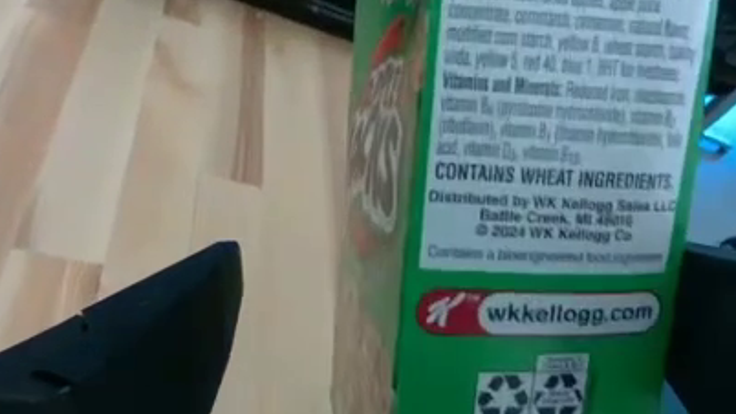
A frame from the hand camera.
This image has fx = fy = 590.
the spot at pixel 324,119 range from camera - 49.6 centimetres.
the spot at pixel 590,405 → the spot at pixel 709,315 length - 2.1 centimetres.
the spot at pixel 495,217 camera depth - 8.2 centimetres.
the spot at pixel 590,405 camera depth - 8.9 centimetres.
